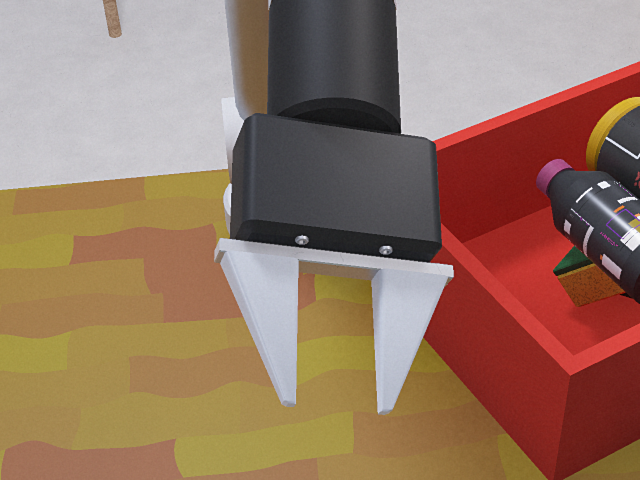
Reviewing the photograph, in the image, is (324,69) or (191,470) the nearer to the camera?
(324,69)

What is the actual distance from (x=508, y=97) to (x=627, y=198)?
4.848 ft

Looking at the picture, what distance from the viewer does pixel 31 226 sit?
1076mm

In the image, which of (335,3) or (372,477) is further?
(372,477)

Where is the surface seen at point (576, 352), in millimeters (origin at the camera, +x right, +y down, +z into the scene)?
(207, 91, 930)

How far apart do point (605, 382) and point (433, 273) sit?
369 mm

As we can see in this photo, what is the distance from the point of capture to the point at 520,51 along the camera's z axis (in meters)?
2.43

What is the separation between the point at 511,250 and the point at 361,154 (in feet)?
1.90

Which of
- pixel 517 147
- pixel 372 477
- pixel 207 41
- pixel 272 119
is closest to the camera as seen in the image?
pixel 272 119

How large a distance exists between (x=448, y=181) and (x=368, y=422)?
0.22m

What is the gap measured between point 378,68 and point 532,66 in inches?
77.82

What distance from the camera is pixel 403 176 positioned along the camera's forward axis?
1.528 ft

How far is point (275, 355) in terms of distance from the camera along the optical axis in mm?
430

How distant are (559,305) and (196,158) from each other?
4.335 ft

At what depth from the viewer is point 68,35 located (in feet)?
8.35

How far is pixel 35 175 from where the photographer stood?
7.149 ft

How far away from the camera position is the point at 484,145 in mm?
968

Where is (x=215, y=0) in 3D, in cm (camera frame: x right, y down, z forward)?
(-23.8, -54.6, 263.3)

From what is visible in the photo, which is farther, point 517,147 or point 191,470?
point 517,147

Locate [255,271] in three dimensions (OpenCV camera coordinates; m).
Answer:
(-0.025, 0.012, 0.440)

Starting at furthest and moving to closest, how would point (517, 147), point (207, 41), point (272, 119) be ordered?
point (207, 41) → point (517, 147) → point (272, 119)

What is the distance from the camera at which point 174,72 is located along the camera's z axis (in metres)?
2.42

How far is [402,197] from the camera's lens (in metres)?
0.46
